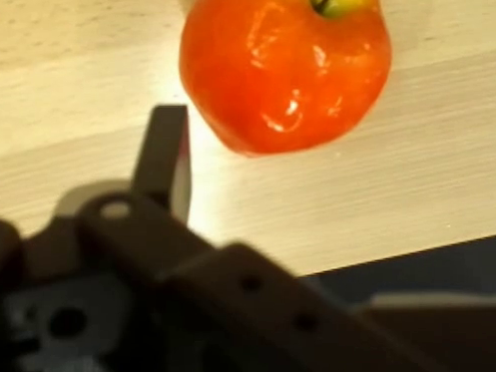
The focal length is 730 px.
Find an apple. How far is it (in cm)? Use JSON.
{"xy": [285, 38], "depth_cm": 23.7}
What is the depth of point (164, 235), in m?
0.106
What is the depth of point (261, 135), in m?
0.248
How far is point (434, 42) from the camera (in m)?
0.327
